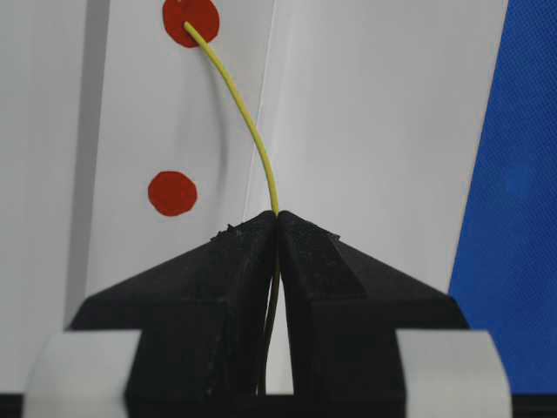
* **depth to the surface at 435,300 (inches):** 2.9
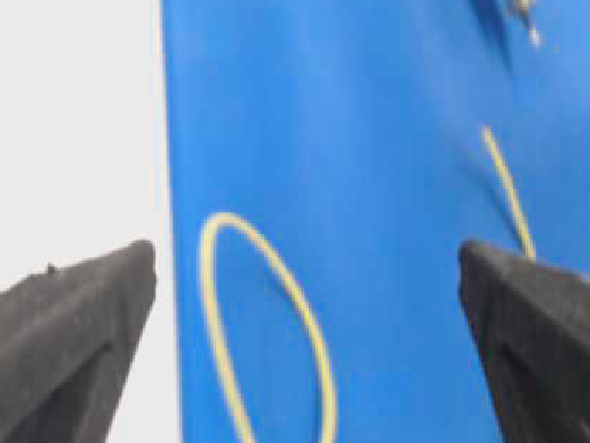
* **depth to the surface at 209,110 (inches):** 15.1
